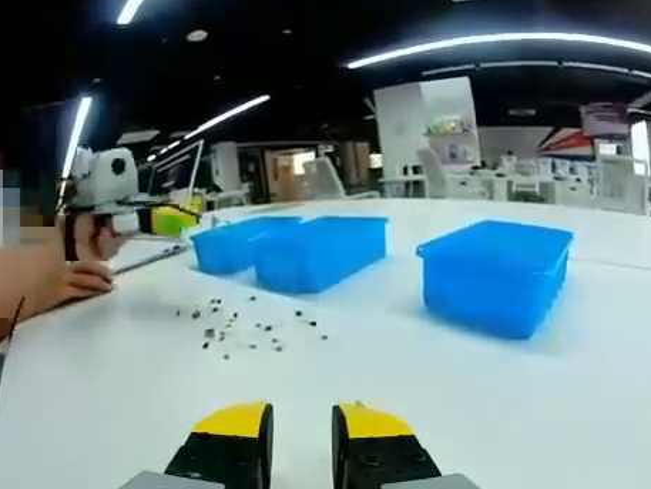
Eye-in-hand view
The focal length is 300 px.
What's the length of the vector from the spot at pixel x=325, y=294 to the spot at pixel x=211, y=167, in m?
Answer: 4.725
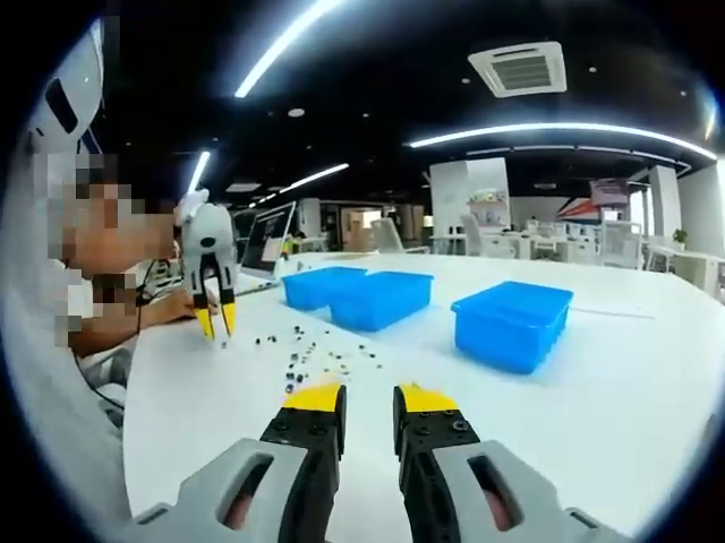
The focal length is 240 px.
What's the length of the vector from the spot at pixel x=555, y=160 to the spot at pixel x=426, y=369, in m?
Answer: 5.763
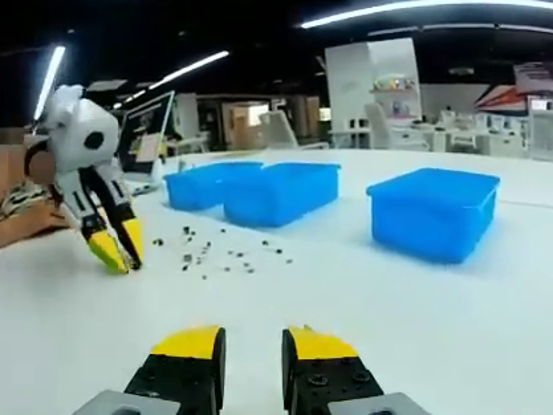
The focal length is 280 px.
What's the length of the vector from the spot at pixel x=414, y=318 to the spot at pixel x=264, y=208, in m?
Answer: 0.230
